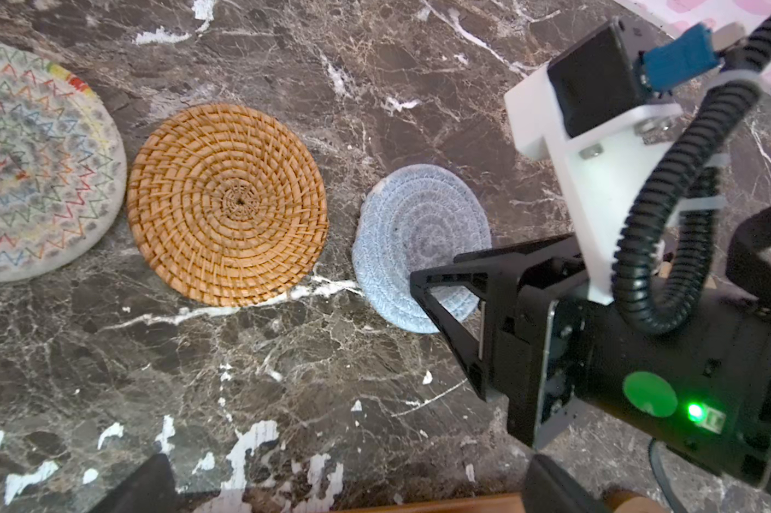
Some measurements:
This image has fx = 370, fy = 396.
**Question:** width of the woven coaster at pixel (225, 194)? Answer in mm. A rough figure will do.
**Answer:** 105 millimetres.

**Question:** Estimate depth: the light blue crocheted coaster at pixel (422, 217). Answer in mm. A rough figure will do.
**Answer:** 245 millimetres.

